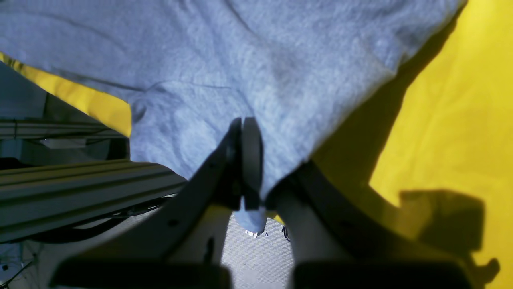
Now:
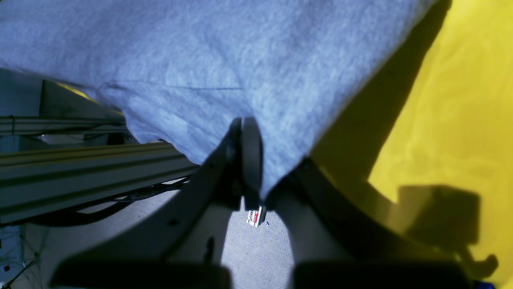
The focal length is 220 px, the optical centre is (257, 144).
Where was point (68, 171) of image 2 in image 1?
[66, 190]
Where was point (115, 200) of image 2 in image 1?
[111, 216]
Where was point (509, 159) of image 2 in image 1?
out of view
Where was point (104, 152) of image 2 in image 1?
[104, 168]
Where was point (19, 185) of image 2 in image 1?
[16, 205]
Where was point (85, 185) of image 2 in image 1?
[83, 203]
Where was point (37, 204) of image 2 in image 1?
[34, 223]
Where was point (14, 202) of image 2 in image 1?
[10, 223]
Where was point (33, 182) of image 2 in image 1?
[31, 202]
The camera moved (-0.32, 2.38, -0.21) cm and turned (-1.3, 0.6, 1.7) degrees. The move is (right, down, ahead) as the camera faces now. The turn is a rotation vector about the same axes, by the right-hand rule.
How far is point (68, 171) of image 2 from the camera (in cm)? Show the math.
Match in image 1: (66, 190)
Lens distortion: small
Without the rotation = (66, 190) rotated by (1.3, -0.6, -1.7) degrees = (64, 191)
Disparity in y = 191 - 171 = 20 px
Pixels from centre = 191 - 144 = 47 px
Depth = (focal length * move down - pixels from centre * move ahead) / disparity = (220 * 2.38 - 47 * (-0.21)) / 20 = (523.6 - (-9.87)) / 20 = 533.47 / 20 = 26.7 cm
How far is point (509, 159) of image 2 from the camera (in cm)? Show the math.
Match in image 1: out of view, so can't triangulate
Depth: about 13.7 cm
